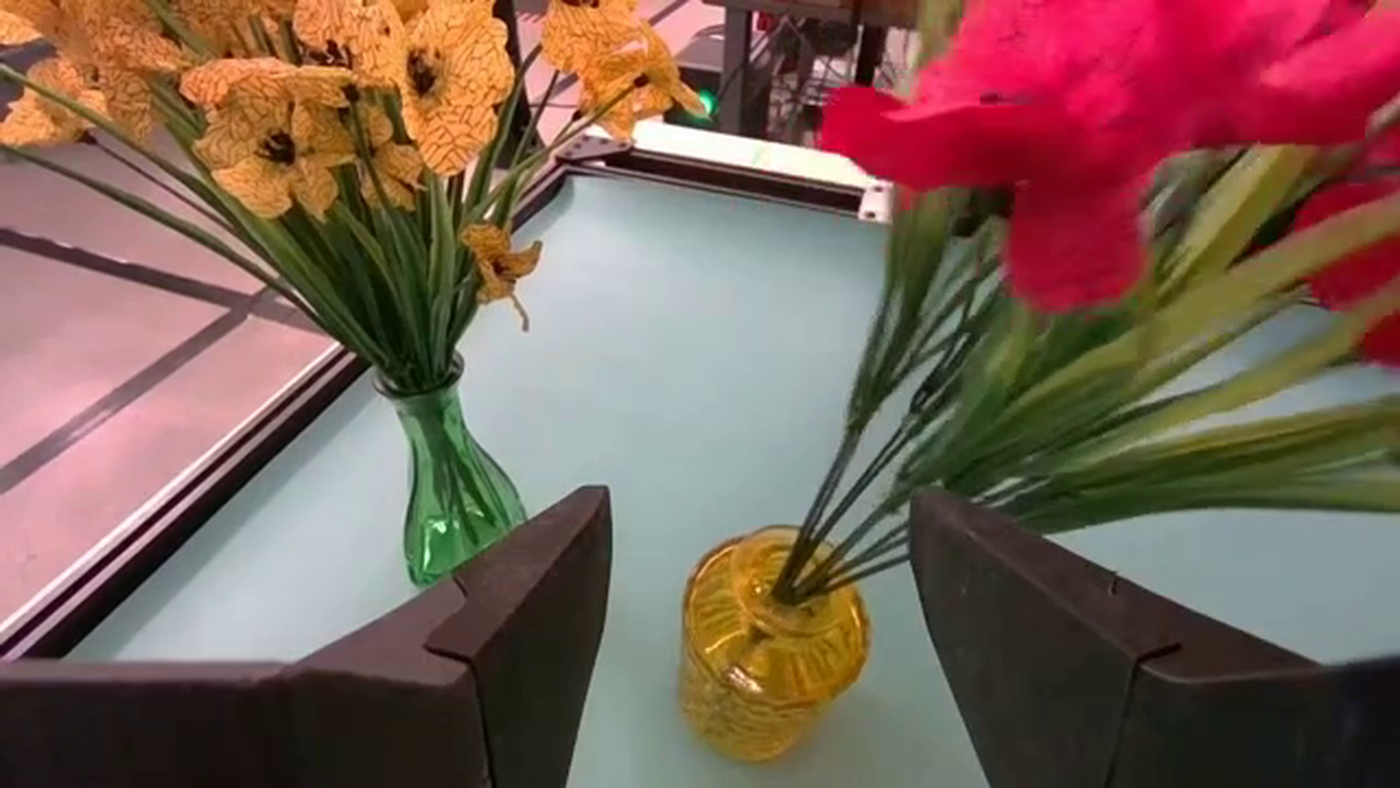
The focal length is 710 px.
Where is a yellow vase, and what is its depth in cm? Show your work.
Location: (771, 642)
Opposite edges: (688, 580), (825, 706)
Span in pixels = √((825 − 688)² + (706 − 580)²) = 186 px
True span ≈ 6.6 cm
Distance = focal length × true span ÷ span in pixels = 710 × 6.6 ÷ 186 = 25.2 cm
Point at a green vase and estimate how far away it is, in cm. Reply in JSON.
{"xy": [449, 478], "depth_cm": 32.4}
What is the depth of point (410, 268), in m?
0.230
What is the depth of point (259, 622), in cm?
34.0
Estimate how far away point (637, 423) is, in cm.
45.0
